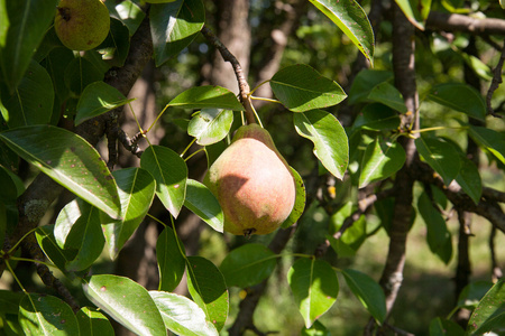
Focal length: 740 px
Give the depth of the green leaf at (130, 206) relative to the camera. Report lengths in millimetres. 505 mm
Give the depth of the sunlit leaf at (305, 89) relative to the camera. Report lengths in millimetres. 580 mm
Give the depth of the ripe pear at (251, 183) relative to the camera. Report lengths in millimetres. 564 mm
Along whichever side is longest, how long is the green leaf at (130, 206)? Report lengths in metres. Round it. 0.06 m
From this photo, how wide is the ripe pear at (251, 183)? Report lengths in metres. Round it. 0.07 m
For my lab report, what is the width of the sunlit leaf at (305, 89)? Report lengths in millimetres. 35 mm
